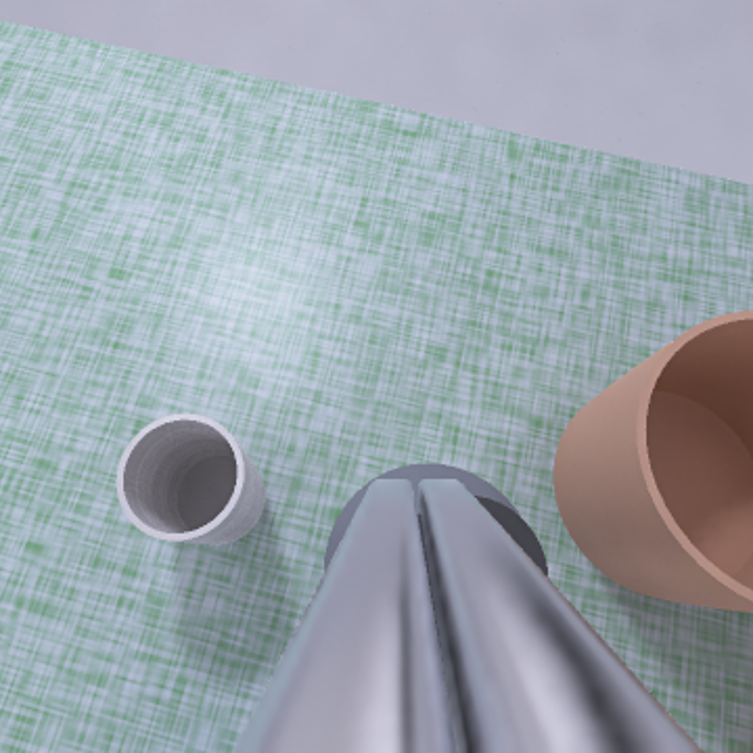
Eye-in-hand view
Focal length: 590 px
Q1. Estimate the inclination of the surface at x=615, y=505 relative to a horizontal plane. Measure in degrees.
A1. 90

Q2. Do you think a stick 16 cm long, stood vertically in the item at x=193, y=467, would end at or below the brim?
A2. no

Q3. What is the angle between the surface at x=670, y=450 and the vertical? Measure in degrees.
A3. 90

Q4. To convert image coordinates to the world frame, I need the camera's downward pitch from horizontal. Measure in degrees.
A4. 72

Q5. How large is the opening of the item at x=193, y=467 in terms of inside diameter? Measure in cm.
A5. 4

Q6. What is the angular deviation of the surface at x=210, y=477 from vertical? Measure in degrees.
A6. 90

